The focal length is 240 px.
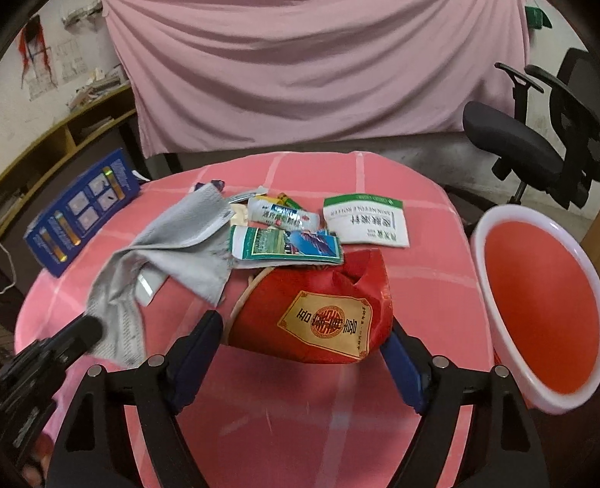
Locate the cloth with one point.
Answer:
(176,239)

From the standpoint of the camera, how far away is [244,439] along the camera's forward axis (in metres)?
0.084

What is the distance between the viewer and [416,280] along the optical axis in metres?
0.149

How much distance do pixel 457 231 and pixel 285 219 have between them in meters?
0.167

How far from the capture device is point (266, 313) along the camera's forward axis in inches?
3.78

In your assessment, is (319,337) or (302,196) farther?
(302,196)

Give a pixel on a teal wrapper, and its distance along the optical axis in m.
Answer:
(287, 243), 0.114 m

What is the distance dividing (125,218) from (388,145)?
3.467 feet

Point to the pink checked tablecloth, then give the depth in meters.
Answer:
[298, 408], 0.097 meters

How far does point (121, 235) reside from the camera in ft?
0.715

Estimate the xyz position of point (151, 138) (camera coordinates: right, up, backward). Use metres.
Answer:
(-0.722, 0.524, -0.902)

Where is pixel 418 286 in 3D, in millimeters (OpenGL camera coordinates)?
(81, -28, -145)

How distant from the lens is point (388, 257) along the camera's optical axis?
6.59 inches

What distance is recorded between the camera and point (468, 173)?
0.949 m

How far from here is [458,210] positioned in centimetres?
88.3

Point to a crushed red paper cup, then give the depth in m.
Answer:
(318, 301), 0.094 m

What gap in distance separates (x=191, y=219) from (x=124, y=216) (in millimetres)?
167

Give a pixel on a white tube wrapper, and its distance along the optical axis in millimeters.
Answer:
(283,216), 211 millimeters

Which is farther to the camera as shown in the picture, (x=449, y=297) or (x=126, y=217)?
(x=126, y=217)

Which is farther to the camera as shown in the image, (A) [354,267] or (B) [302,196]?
(B) [302,196]

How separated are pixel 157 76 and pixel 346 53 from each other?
2.670 ft

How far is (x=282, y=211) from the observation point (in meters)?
0.213
